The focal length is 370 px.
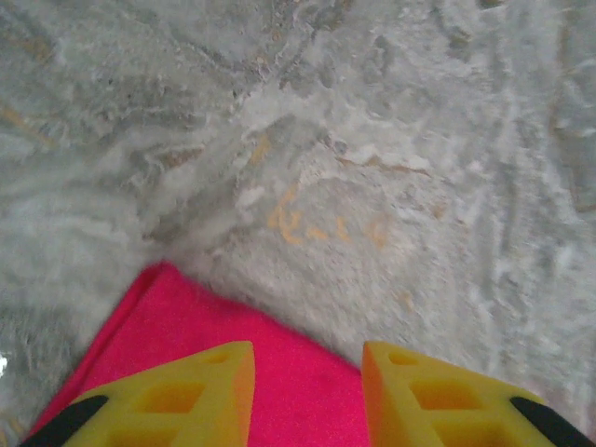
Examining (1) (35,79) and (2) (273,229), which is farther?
(2) (273,229)

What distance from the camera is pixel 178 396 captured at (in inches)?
2.87

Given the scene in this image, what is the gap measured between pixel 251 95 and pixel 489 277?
0.159 metres

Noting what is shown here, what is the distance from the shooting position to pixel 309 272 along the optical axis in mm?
154

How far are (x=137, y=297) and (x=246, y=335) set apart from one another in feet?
0.146

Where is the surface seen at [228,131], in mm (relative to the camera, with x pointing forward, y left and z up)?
(127, 26, 32)

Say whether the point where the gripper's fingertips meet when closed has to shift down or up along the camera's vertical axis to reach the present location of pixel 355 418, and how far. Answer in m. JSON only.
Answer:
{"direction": "down", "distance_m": 0.063}

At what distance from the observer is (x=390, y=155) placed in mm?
154

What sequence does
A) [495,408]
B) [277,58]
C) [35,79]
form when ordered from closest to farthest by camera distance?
1. [495,408]
2. [35,79]
3. [277,58]

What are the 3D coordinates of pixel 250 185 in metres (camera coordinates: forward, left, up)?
(0.135, 0.019, 0.014)

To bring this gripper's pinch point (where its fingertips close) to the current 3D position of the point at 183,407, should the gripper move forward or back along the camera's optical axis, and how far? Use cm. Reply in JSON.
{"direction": "back", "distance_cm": 2.0}

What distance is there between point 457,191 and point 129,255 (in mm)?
144

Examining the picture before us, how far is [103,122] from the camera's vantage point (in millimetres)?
112

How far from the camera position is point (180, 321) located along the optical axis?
13.6cm

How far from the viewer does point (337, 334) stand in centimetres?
16.9

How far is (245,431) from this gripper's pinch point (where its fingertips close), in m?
0.022

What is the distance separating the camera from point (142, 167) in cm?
11.9

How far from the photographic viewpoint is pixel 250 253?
0.466 feet

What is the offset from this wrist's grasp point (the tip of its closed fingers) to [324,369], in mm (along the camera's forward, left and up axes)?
(72, -9, -31)

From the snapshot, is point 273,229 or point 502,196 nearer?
point 273,229

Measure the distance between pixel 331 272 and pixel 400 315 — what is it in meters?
0.049

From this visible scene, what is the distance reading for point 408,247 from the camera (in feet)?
0.562

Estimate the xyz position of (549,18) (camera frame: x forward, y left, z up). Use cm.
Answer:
(16.7, -11.4, 9.5)

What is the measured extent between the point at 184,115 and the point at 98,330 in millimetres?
81

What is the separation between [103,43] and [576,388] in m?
0.358

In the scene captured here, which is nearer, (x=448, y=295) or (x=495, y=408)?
(x=495, y=408)

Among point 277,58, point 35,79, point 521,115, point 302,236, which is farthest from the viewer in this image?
point 521,115
